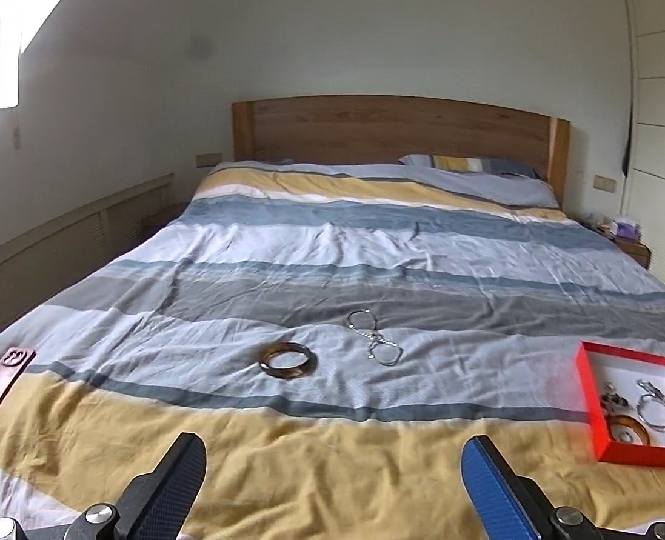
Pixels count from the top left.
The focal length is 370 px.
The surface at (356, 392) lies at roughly 44 cm from the camera.
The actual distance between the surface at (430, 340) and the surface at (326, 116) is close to 167 cm.
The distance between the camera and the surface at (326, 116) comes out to 191 cm.
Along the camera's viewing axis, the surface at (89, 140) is 140 cm out.
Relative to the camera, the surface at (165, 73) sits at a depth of 192 cm.
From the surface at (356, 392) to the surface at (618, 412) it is 37 cm.
